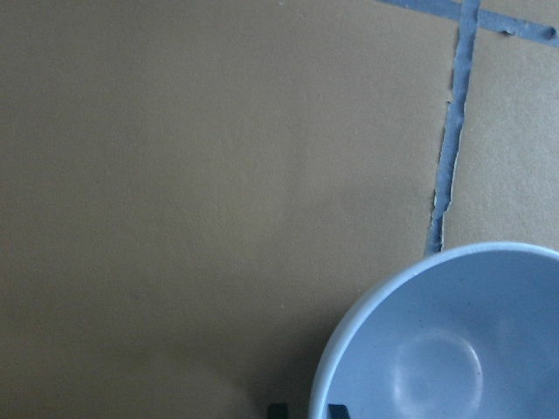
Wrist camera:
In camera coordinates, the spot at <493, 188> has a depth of 204 millimetres.
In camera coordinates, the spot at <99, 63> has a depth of 184 millimetres.
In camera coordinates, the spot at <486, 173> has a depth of 204 millimetres.
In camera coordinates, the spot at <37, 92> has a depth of 179 millimetres.
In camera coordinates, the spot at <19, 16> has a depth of 181 millimetres.
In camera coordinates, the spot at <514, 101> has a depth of 208 millimetres.
